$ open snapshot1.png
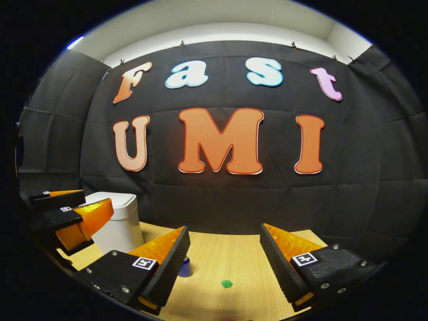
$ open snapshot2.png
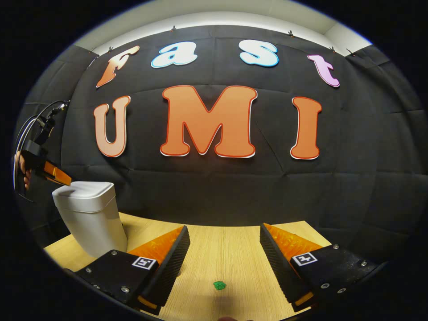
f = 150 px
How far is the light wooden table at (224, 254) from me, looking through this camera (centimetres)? 43.6 centimeters
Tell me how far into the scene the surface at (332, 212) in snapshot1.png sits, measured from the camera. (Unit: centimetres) 56.4 centimeters
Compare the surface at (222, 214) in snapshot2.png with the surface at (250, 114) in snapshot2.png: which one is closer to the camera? the surface at (250, 114) in snapshot2.png
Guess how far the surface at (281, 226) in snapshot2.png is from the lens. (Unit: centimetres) 61.2 centimeters
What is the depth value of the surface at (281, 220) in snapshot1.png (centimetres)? 62.1 centimeters
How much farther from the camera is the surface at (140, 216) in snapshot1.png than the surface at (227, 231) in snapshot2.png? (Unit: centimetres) 10.7 centimeters
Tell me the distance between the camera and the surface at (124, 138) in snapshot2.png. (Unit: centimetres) 56.3 centimeters
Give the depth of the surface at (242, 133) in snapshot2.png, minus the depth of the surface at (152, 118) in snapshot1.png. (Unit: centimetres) -14.3 centimeters
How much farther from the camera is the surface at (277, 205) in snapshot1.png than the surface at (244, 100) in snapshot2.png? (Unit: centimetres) 10.6 centimeters
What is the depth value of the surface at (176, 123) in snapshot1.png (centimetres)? 65.3 centimeters
